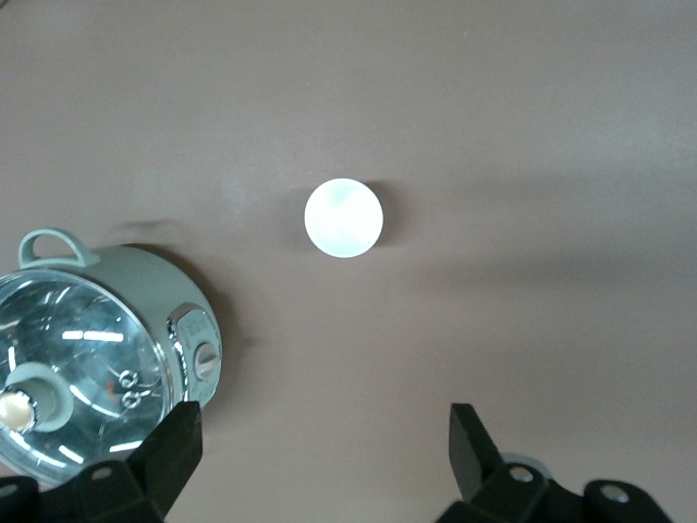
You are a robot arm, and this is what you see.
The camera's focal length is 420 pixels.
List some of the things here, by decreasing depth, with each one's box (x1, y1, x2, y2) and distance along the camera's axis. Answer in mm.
- green electric cooking pot: [0, 229, 221, 486], 491 mm
- white round lid: [305, 179, 383, 258], 421 mm

